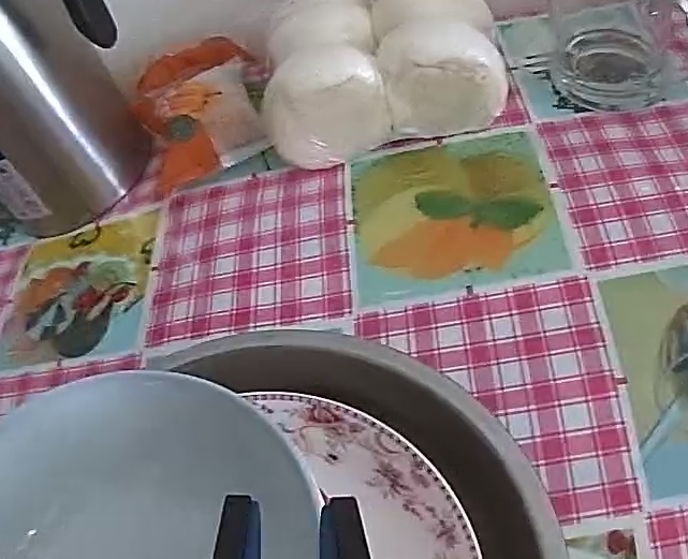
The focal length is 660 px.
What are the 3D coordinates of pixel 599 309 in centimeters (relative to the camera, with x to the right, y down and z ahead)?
(12.4, 1.3, 30.4)

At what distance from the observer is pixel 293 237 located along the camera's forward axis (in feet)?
1.251

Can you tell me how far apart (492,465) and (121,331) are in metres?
0.248

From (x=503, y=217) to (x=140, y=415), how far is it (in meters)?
0.244

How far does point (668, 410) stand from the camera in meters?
0.264

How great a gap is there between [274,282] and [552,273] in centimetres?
15.0

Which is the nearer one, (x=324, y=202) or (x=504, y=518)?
(x=504, y=518)

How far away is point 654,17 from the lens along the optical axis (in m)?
0.326

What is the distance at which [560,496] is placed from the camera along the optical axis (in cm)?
25.6

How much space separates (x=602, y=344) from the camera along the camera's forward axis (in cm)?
29.3

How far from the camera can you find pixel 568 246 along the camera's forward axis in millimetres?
329

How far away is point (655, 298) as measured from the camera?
29.9cm

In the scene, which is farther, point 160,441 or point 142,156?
point 142,156

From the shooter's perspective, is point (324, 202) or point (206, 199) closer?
point (324, 202)

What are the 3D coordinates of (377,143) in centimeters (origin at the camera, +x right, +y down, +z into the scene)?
(2.1, -8.4, 40.2)

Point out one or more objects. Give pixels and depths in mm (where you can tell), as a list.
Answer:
- blue bowl (94,518): 159 mm
- metal dish (492,441): 216 mm
- glass mug (615,9)
- floral plate (404,498): 228 mm

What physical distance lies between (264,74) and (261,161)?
0.078 meters

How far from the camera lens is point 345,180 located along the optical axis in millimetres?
402
